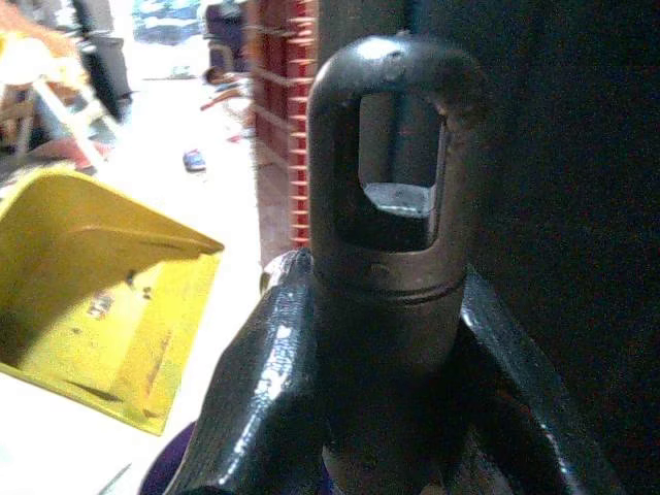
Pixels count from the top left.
Operator: How far off is pixel (x=260, y=259) from whoever took this picture?
Robot: around 65.7 centimetres
Operator: is pixel (x=104, y=357) behind pixel (x=373, y=294) depth-wise
Yes or no?
Robot: yes
Operator: Relative to the camera, is pixel (x=326, y=26) farther off than pixel (x=56, y=288)? Yes or no?
Robot: no
Operator: dist pixel (x=326, y=26) to pixel (x=475, y=309)?
Robot: around 37.9 centimetres
Operator: Who's closer to the camera, pixel (x=157, y=287) or pixel (x=475, y=309)?
Robot: pixel (x=475, y=309)
